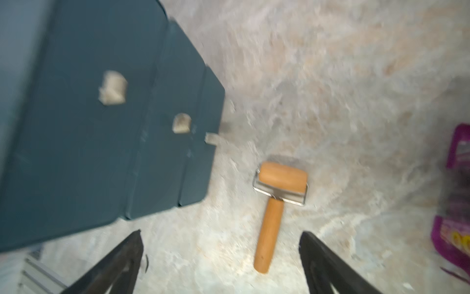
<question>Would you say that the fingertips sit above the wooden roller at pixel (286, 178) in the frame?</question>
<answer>no</answer>
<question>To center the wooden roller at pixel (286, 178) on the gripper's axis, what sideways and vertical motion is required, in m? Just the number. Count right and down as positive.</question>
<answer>0.079, 0.042</answer>
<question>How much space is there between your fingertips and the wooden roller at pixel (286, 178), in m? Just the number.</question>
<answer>0.145</answer>
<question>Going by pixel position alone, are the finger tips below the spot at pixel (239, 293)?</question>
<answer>no</answer>
